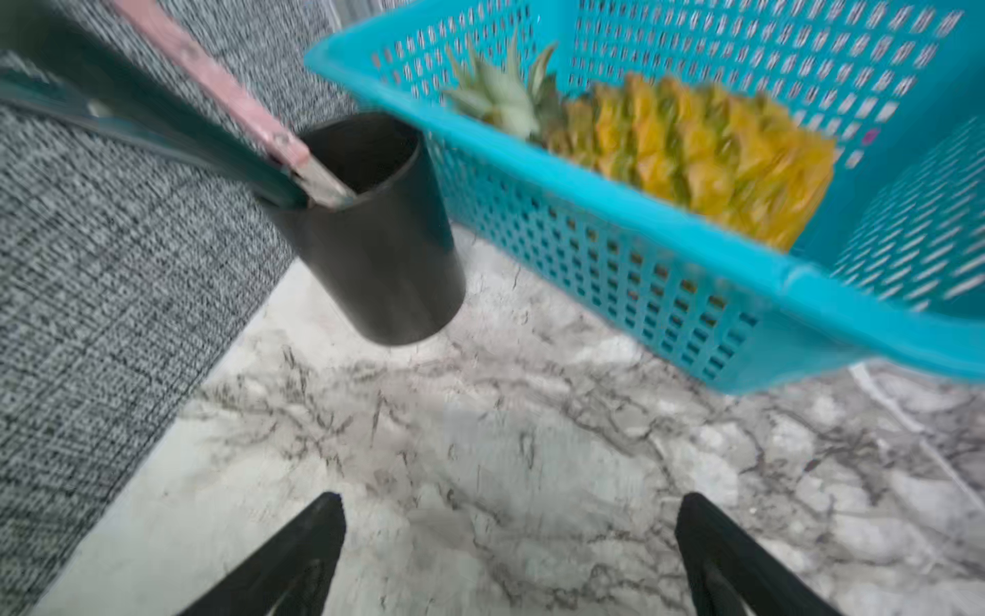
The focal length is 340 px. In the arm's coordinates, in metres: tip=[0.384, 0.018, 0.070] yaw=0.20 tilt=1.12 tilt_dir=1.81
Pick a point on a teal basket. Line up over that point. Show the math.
Teal basket: at (754, 317)
Where the gripper would land: (515, 537)
Gap right in the picture ≈ 0.087 m
Gap up in the picture ≈ 0.052 m
Picture right, in the arm's axes = (cos(yaw), sin(yaw)) = (cos(0.20), sin(0.20)) = (0.980, 0.199)
Picture up, in the arm's axes = (-sin(yaw), cos(yaw)) = (-0.199, 0.980)
Move = gap right * picture right + gap up * picture up = 0.087 * (0.980, 0.199) + 0.052 * (-0.199, 0.980) = (0.075, 0.068) m
Goal = tip + move = (0.384, 0.018) + (0.075, 0.068) = (0.459, 0.086) m
Distance to move = sqrt(0.075^2 + 0.068^2) = 0.101 m
Already lined up (within 0.02 m)? 0.101 >= 0.02, so no
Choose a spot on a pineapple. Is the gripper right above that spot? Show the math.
Pineapple: at (713, 150)
Where the gripper would land: (515, 537)
Gap right in the picture ≈ 0.085 m
Gap up in the picture ≈ 0.108 m
Picture right, in the arm's axes = (cos(yaw), sin(yaw)) = (cos(0.20), sin(0.20)) = (0.980, 0.199)
Picture up, in the arm's axes = (-sin(yaw), cos(yaw)) = (-0.199, 0.980)
Move = gap right * picture right + gap up * picture up = 0.085 * (0.980, 0.199) + 0.108 * (-0.199, 0.980) = (0.062, 0.123) m
Goal = tip + move = (0.384, 0.018) + (0.062, 0.123) = (0.446, 0.141) m
Distance to move = sqrt(0.062^2 + 0.123^2) = 0.138 m
Lined up (within 0.02 m)? 0.138 >= 0.02, so no
